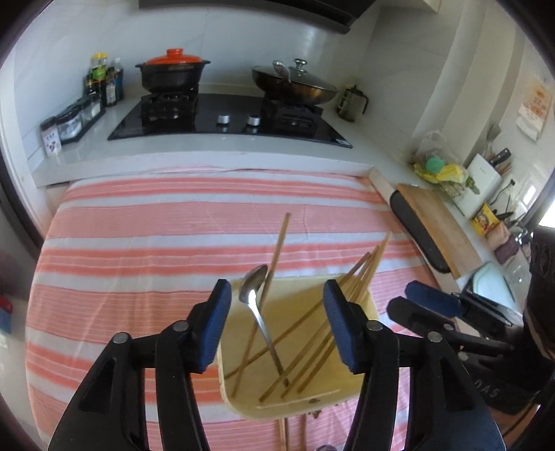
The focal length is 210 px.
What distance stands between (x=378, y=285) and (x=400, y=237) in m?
0.20

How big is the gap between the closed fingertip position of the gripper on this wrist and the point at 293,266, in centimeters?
23.6

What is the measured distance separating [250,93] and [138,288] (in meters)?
0.93

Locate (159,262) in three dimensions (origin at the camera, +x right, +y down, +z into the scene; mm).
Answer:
(-184, 51, 303)

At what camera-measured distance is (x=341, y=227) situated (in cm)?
45.8

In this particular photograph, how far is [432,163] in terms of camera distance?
61.8 centimetres

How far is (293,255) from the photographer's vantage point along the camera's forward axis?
1.239ft

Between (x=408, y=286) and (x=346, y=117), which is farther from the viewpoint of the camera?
(x=346, y=117)

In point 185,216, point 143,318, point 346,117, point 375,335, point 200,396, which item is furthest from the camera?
point 346,117

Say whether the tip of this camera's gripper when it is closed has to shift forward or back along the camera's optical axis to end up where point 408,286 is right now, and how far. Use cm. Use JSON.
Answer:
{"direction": "forward", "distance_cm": 2.5}

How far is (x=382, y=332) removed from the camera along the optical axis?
6.9cm

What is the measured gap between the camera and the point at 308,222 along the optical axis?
1.452 ft

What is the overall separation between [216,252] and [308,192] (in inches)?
10.88

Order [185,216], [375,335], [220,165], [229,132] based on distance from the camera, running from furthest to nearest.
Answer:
1. [229,132]
2. [220,165]
3. [185,216]
4. [375,335]

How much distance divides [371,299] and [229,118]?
1.998 ft

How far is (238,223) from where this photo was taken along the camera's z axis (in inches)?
15.59

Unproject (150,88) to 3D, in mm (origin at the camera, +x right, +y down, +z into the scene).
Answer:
(-389, -439, 473)

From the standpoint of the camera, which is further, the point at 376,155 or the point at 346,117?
the point at 346,117

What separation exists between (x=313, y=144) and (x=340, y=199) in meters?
0.20

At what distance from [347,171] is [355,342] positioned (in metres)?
0.61

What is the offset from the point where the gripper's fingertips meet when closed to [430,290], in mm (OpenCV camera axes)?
(130, 16, 10)

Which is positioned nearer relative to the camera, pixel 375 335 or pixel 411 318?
pixel 375 335

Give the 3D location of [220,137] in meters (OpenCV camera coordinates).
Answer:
(-0.141, -0.235, 0.499)

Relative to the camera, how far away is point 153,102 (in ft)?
1.66

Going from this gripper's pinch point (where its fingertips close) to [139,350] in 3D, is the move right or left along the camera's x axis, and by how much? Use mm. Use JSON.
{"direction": "left", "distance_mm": 54}

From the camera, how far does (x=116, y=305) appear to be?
235 millimetres

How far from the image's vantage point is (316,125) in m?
0.70
